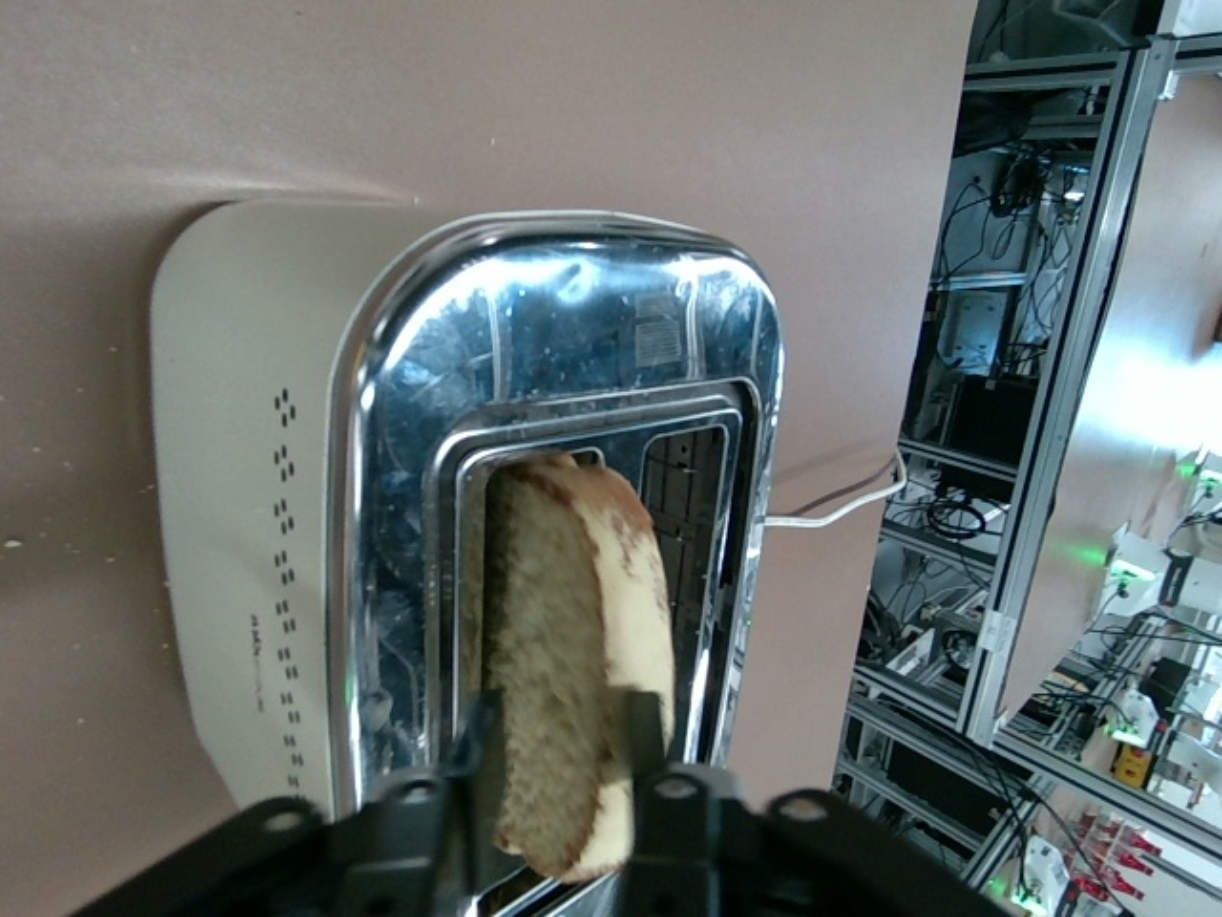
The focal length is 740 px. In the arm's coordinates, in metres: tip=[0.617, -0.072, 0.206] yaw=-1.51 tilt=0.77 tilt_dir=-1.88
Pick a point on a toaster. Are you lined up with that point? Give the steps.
Toaster: at (287, 518)
Going straight down, the gripper lands at: (566, 730)
Gap right in the picture ~ -0.032 m
Gap up in the picture ~ 0.041 m
Picture right, in the arm's axes = (cos(yaw), sin(yaw)) = (cos(-1.51), sin(-1.51)) = (0.061, -0.998)
Picture up, in the arm's axes = (-sin(yaw), cos(yaw)) = (0.998, 0.061)
Move = gap right * picture right + gap up * picture up = -0.032 * (0.061, -0.998) + 0.041 * (0.998, 0.061) = (0.039, 0.034) m
Target = tip + move = (0.617, -0.072) + (0.039, 0.034) = (0.656, -0.038) m
Distance to move = sqrt(0.039**2 + 0.034**2) = 0.052 m
Lined up (within 0.02 m)? 0.052 >= 0.02, so no
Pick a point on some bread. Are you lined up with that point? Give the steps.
Bread: at (573, 667)
Going straight down, the gripper lands at: (566, 730)
Gap right in the picture ~ 0.004 m
Gap up in the picture ~ 0.014 m
Picture right, in the arm's axes = (cos(yaw), sin(yaw)) = (cos(-1.51), sin(-1.51)) = (0.061, -0.998)
Picture up, in the arm's axes = (-sin(yaw), cos(yaw)) = (0.998, 0.061)
Move = gap right * picture right + gap up * picture up = 0.004 * (0.061, -0.998) + 0.014 * (0.998, 0.061) = (0.014, -0.003) m
Target = tip + move = (0.617, -0.072) + (0.014, -0.003) = (0.631, -0.075) m
Distance to move = sqrt(0.014**2 + (-0.003)**2) = 0.014 m
Lined up (within 0.02 m)? 0.014 < 0.02, so yes
